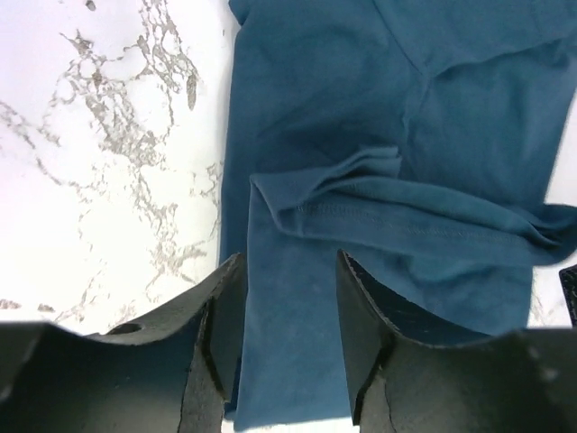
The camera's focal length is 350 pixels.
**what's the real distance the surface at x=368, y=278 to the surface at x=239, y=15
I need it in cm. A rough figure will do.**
16 cm

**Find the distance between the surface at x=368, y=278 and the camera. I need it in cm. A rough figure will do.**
12 cm

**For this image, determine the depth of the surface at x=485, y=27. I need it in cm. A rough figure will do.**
21 cm

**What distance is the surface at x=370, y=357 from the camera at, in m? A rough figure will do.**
0.08 m

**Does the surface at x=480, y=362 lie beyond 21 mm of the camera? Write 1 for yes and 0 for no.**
1

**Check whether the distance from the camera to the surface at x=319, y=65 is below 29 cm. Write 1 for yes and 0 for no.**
1

